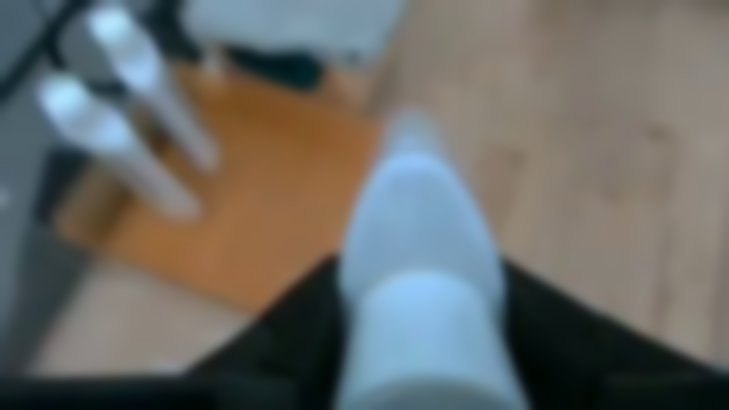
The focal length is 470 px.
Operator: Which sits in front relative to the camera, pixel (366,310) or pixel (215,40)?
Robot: Pixel (366,310)
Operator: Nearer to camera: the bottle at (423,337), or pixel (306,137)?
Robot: The bottle at (423,337)
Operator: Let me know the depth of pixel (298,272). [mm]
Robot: 431 mm
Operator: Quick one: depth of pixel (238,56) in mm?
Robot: 428 mm
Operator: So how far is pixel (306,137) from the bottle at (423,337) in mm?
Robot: 416 mm
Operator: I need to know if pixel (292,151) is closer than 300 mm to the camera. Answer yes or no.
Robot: No
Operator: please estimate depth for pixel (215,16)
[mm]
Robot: 404 mm
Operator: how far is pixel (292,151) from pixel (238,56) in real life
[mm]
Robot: 104 mm
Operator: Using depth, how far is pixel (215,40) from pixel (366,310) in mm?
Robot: 396 mm
